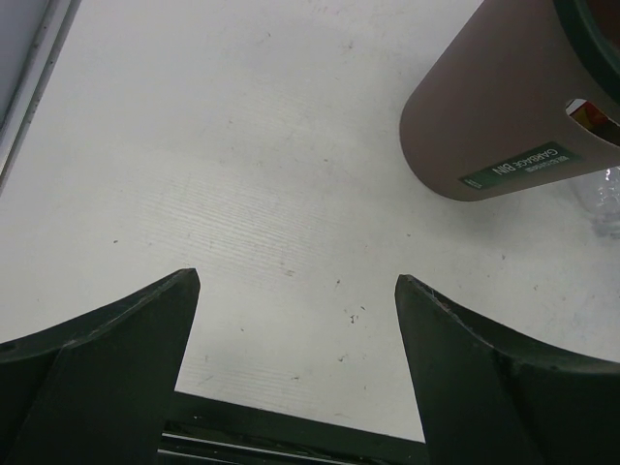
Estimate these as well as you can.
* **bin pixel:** x=494, y=106
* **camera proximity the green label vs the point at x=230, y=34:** The green label
